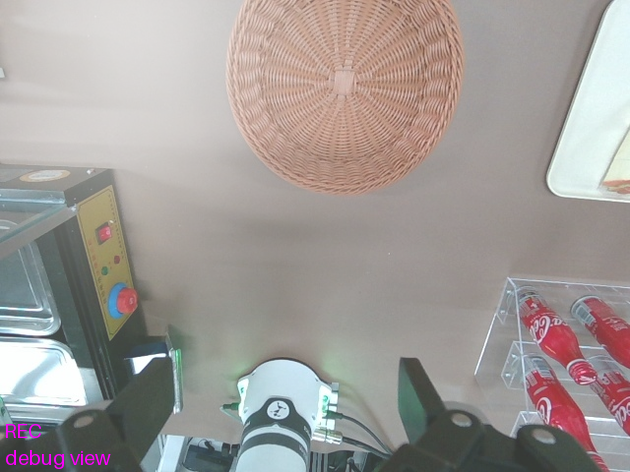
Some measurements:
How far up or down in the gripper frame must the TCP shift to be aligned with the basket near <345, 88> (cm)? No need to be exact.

up: 20

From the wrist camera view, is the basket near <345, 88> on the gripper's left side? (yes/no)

No

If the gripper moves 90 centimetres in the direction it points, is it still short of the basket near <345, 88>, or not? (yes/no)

No

